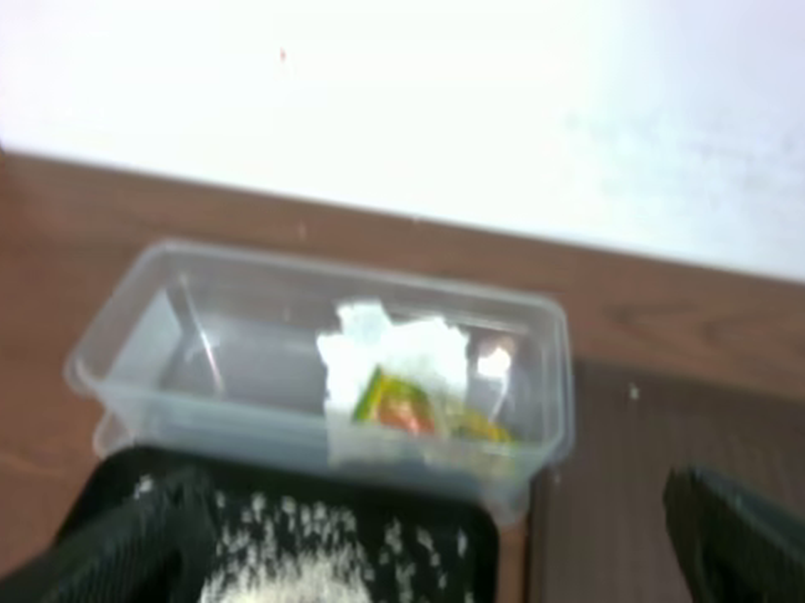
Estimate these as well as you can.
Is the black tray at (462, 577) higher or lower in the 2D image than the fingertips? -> lower
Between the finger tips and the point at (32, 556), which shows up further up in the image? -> the finger tips
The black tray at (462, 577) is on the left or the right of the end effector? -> right
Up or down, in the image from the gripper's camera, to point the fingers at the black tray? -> down
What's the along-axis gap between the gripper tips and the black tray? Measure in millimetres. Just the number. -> 179
